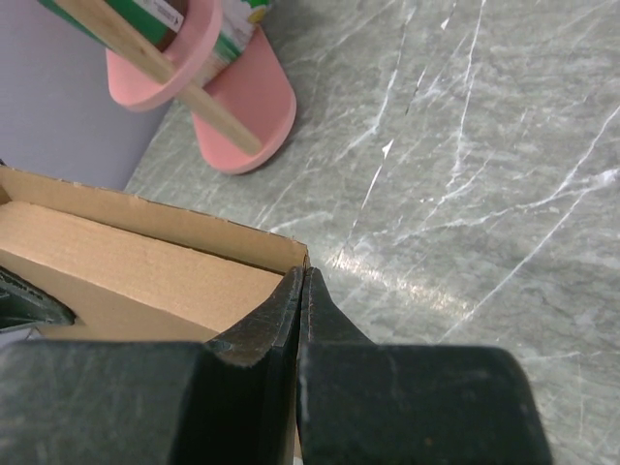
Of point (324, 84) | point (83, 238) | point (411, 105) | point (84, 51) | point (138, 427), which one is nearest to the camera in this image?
point (138, 427)

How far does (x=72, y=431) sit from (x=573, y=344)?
39.4 cm

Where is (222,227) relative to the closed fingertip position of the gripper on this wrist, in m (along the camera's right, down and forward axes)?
(-0.035, -0.020, 0.014)

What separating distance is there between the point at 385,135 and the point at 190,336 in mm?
403

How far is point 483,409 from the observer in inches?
1.19

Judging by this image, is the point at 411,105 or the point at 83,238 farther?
the point at 411,105

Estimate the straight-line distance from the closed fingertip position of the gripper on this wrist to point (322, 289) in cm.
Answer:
3.2

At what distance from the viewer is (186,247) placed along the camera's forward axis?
0.590 feet

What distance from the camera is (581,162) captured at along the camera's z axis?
37.5 centimetres

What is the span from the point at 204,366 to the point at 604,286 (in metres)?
0.40

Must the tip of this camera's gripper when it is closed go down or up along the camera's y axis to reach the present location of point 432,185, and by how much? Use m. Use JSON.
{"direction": "up", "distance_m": 0.071}

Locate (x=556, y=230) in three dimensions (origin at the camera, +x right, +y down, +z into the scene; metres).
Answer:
(0.232, 0.000, 0.365)

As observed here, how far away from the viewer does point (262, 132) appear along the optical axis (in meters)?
0.57

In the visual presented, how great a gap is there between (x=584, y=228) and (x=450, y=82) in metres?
0.24

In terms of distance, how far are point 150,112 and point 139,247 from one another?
0.70 metres

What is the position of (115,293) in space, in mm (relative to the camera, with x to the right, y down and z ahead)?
(-89, 28, 168)

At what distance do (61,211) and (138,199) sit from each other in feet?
0.22

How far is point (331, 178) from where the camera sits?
0.51m

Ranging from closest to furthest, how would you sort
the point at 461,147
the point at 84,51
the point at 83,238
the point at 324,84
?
the point at 83,238 → the point at 461,147 → the point at 324,84 → the point at 84,51

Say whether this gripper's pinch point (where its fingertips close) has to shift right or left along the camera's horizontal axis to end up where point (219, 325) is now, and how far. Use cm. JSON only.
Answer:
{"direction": "left", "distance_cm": 3.3}

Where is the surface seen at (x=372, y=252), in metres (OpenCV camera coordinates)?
(0.065, 0.026, 0.448)

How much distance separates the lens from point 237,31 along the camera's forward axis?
2.045 feet

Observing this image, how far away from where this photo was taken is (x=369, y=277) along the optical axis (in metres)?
0.44

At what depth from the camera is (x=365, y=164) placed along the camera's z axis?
49.6 centimetres

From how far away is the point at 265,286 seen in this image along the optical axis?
0.16 m

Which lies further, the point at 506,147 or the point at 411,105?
the point at 411,105

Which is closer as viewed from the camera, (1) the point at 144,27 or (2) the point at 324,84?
(1) the point at 144,27
